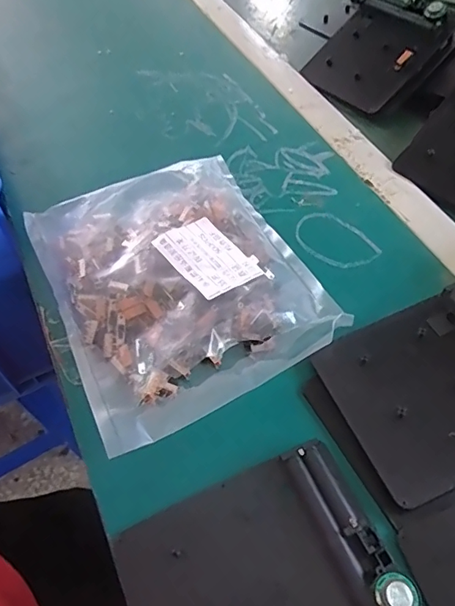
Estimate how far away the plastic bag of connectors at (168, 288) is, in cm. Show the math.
Opposite edges: (90, 408), (352, 314)
Actual size ~ 20.1 cm
Size in the image = sqrt((352 - 90)**2 + (408 - 314)**2) = 278 px
Focal length ~ 470 px
Depth = focal length * actual size / size in the image = 470 * 20.1 / 278 = 34.0 cm
